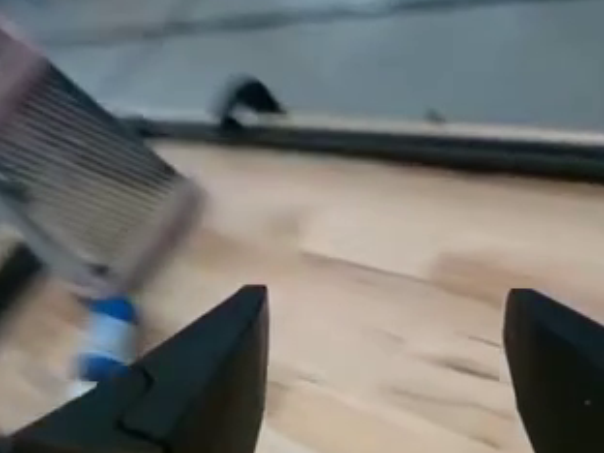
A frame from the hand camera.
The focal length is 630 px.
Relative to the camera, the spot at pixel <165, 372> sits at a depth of 7.5 cm.
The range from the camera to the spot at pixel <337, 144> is 55.2 cm.
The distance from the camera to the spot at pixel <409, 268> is 44.0 cm.
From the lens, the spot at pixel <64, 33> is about 402.0 cm away.
